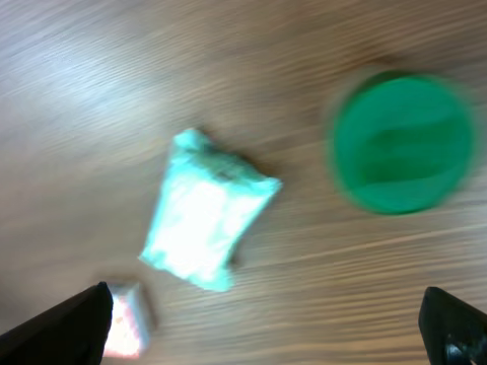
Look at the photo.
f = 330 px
- How far does the green glove package at x=218, y=193 sit to either side of the jaws (inches)? Just the number. Count right as positive.
= -1.3
- How far does the ribbed green lid at x=403, y=131 sit to either side of the jaws (inches)? Just the number. Use signs: + is right.
= 2.4
- Measured only along the gripper's pointing direction, how far away from the fingertips is the green glove package at x=218, y=193 (inches)? Just the number.
= 5.4
